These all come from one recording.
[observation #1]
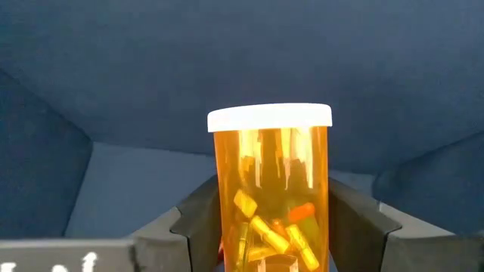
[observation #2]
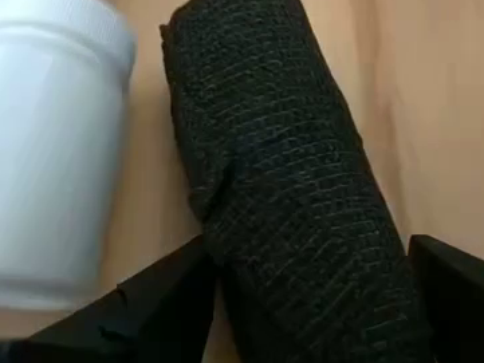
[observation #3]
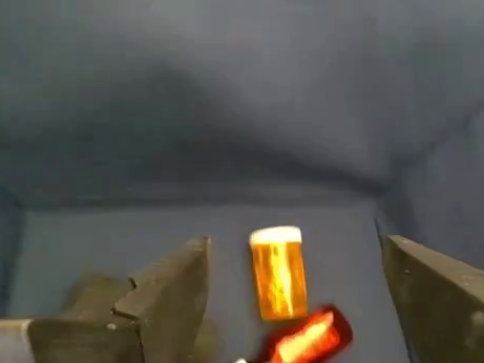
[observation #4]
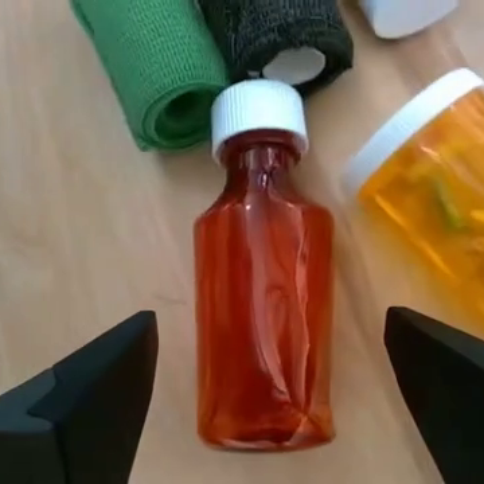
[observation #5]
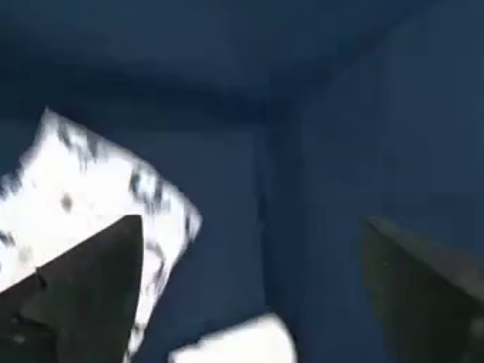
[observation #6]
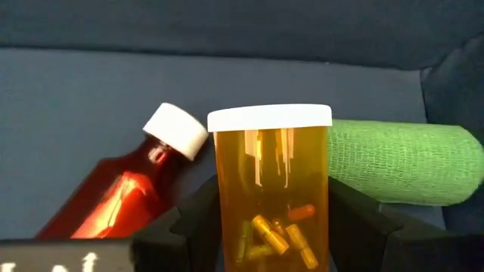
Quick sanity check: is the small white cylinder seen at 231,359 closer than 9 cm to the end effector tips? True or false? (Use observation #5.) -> false
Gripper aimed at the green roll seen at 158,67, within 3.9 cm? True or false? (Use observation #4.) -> false
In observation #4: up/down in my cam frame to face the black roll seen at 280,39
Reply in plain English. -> As shown by the wrist cam, the gripper reaches the black roll seen at 280,39 in aim by moving up.
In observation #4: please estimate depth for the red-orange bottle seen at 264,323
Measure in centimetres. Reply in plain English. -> The red-orange bottle seen at 264,323 sits 10.5 cm from the camera.
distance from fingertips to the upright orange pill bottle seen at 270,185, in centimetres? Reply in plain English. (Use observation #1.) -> Straight-line range from the fingertips to the upright orange pill bottle seen at 270,185: 3.3 cm.
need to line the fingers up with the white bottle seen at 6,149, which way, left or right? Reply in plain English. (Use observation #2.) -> To grasp the white bottle seen at 6,149, the jaws have to slide left.
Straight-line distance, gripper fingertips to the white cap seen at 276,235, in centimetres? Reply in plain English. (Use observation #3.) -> The distance separating the white cap seen at 276,235 from the fingertips is 19.3 cm.
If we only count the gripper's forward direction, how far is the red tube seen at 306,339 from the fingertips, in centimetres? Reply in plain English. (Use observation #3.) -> Along the gripper's pointing direction, the red tube seen at 306,339 lies ahead of the fingertips by 11.7 cm.
